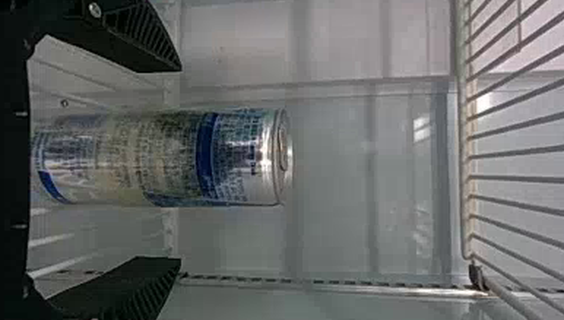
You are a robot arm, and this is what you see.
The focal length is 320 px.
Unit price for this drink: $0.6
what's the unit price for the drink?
$0.6
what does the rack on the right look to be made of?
It looks like metal wire, possibly coated.
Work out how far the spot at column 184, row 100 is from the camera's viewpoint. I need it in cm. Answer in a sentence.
The camera depth at the spot at column 184, row 100 is 33.0 cm.
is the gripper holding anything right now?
No, jaws are open
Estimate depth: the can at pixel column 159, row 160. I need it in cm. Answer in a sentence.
In this image, the depth of the can at pixel column 159, row 160 is roughly 15.3 cm.
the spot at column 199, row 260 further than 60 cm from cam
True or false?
False.
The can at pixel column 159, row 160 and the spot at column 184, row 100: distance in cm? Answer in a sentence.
The direct distance between the can at pixel column 159, row 160 and the spot at column 184, row 100 works out to 19.2 cm.
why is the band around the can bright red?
The band isn't red, it's blue.
